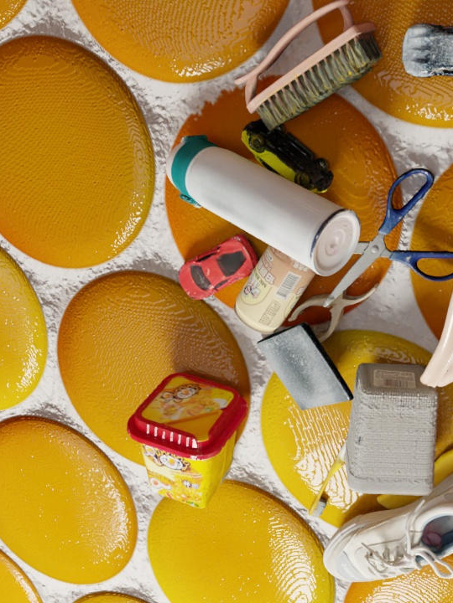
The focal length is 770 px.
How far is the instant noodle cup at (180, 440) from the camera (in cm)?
91.0
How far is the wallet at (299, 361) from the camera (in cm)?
84.1
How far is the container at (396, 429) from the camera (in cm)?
81.1
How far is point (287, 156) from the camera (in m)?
0.768
